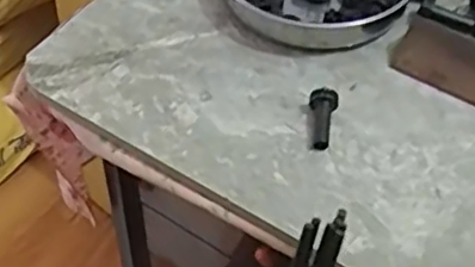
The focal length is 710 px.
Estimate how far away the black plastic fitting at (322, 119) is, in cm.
43.7
